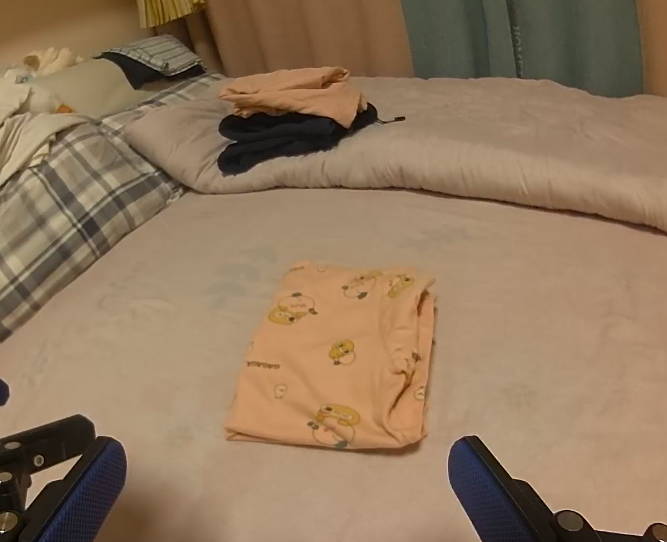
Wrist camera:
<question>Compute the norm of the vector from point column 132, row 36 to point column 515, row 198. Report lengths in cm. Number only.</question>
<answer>153.8</answer>
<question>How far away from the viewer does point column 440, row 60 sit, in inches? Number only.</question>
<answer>44.3</answer>
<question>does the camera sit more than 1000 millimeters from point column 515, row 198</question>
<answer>no</answer>
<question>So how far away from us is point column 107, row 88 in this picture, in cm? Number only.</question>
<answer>94.9</answer>
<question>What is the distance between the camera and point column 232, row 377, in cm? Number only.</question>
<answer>36.5</answer>
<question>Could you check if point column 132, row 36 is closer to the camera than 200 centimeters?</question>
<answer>yes</answer>
